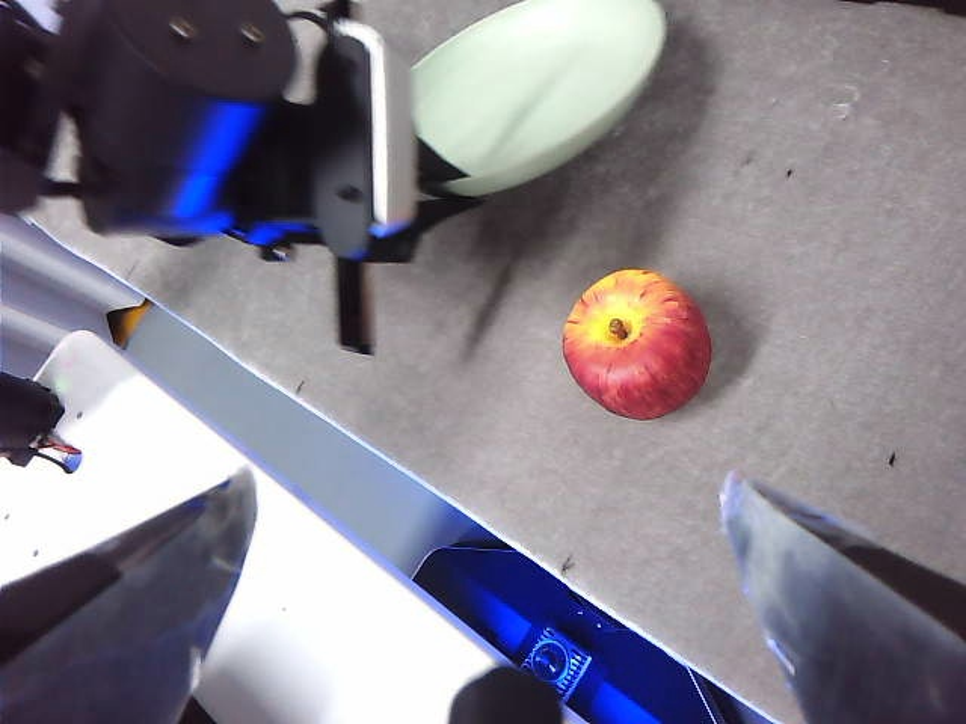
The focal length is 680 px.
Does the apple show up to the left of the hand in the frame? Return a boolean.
False

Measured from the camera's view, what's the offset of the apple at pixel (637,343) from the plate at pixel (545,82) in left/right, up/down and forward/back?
3.6 cm to the right, 15.8 cm down and 9.4 cm back

